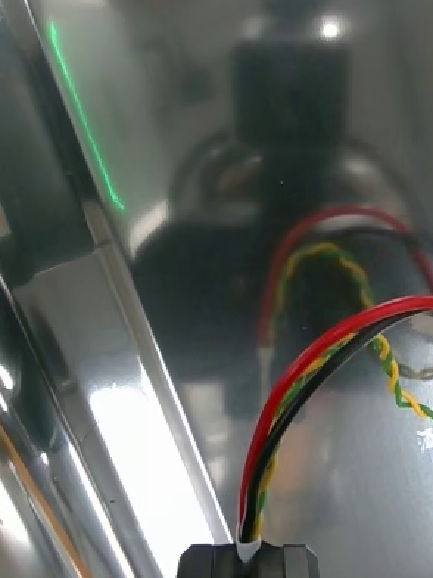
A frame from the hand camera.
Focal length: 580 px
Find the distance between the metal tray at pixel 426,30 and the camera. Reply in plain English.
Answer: It's roughly 3.8 inches from the lens.
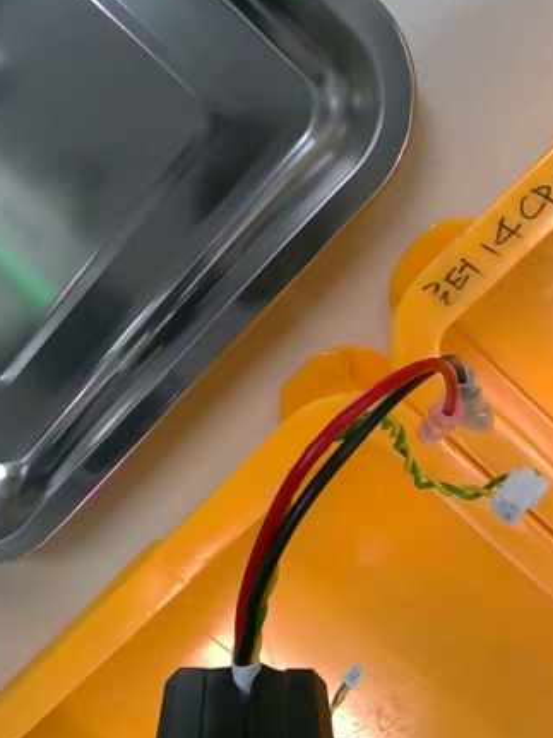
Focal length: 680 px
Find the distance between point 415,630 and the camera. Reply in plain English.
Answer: It's roughly 11.8 inches from the lens.
